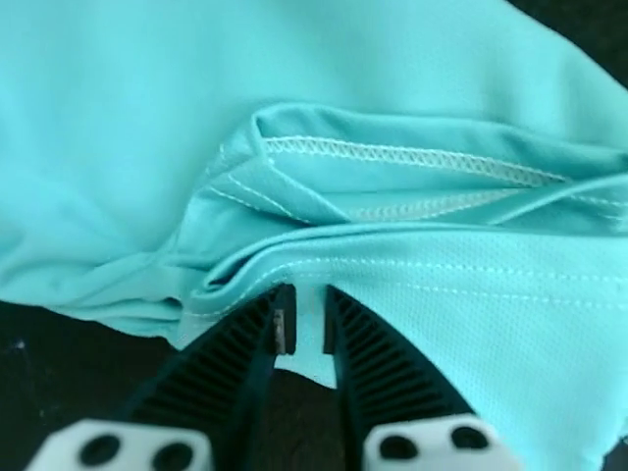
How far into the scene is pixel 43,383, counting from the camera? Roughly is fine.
18 centimeters.
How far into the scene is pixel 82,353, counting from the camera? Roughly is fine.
17 centimeters.
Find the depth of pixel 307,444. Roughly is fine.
19 centimeters.
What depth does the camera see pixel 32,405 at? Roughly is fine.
18 centimeters.
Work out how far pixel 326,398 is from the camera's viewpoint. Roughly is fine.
18 centimeters.
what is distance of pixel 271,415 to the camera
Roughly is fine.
18 centimeters.
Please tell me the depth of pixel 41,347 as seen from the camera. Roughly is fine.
17 centimeters.
